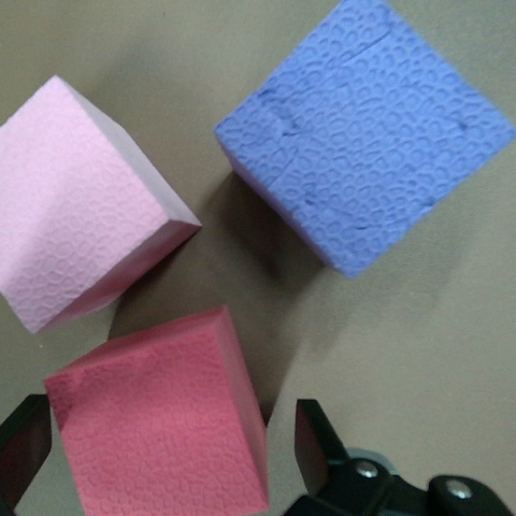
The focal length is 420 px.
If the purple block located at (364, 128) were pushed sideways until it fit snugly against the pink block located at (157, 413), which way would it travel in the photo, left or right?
left
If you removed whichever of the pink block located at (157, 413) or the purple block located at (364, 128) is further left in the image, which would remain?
the purple block
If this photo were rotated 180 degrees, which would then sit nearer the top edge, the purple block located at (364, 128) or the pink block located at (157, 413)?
the pink block
